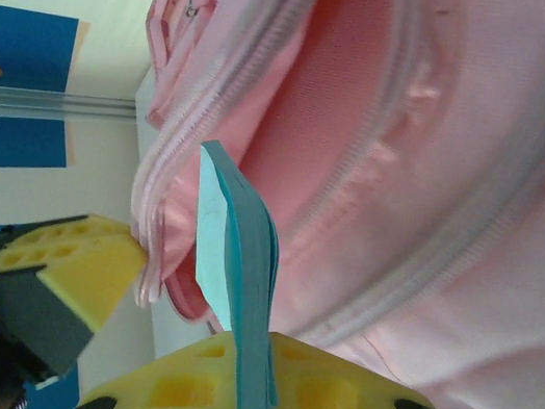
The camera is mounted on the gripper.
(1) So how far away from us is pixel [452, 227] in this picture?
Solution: Approximately 11.9 cm.
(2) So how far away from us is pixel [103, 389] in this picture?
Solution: Approximately 6.5 cm.
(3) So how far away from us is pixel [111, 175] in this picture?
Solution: Approximately 82.1 cm.
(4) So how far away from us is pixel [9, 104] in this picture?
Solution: Approximately 73.4 cm.
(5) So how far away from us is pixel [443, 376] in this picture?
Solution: Approximately 14.0 cm.
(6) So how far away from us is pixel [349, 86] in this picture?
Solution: Approximately 13.2 cm.
